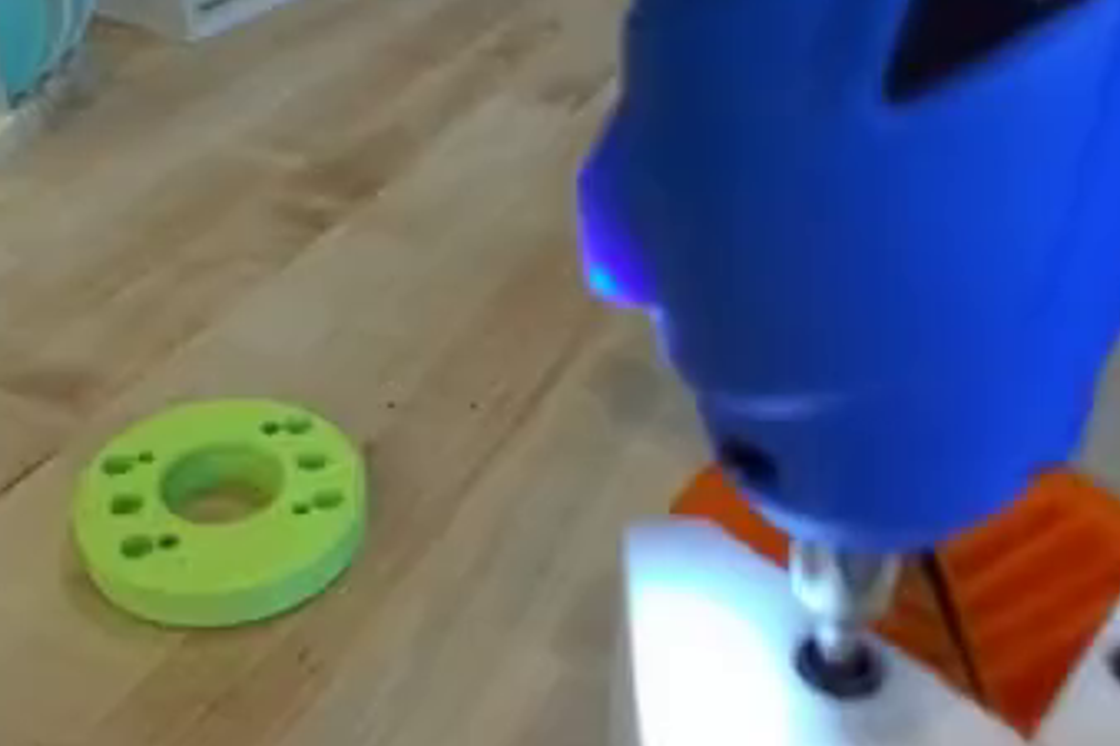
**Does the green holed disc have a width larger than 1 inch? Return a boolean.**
True

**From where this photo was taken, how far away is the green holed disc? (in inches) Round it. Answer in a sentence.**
The green holed disc is at a depth of 16 inches.

